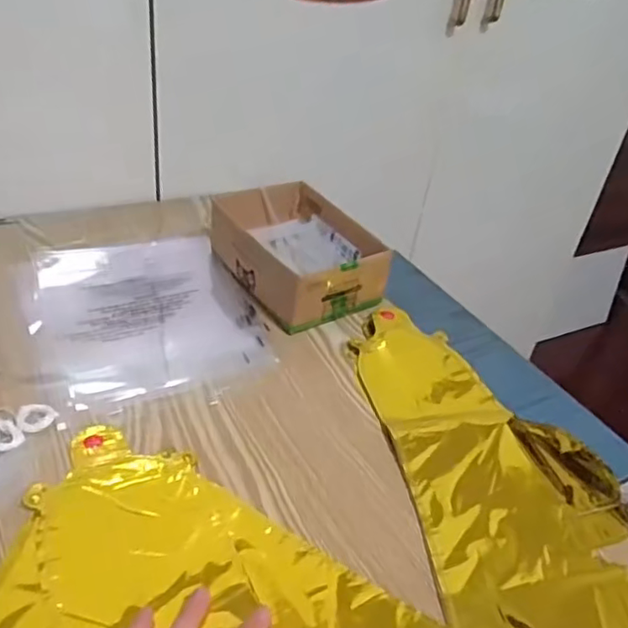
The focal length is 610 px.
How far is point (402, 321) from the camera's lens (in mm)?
649

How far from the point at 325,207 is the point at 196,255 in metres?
0.162

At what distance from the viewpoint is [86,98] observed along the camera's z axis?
2.323ft

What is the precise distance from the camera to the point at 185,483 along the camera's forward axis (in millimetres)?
456

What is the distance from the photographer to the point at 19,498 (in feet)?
1.415

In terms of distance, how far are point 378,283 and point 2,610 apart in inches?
17.22

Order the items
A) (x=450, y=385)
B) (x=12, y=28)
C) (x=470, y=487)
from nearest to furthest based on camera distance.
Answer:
1. (x=470, y=487)
2. (x=450, y=385)
3. (x=12, y=28)

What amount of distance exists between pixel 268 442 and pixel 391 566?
0.139 m

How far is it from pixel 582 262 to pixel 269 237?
5.305 ft

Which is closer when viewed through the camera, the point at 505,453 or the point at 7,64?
the point at 505,453

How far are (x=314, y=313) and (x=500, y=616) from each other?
31.6cm

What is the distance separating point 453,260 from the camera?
1693 mm

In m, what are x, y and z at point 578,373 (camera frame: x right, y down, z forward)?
(0.910, 0.204, 2.117)

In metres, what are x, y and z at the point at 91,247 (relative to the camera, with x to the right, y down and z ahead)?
(-0.257, -0.077, 0.710)

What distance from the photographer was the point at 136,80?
0.733 metres

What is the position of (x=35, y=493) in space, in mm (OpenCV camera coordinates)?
(-197, 127, 434)

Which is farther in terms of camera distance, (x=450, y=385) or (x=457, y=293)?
(x=457, y=293)

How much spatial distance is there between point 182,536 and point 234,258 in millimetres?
333

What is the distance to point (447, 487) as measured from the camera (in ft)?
1.578

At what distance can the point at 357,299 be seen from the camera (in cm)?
64.6

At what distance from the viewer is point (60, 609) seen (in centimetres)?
37.4

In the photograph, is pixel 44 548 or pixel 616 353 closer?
pixel 44 548

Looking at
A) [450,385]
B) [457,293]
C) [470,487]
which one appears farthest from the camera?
[457,293]
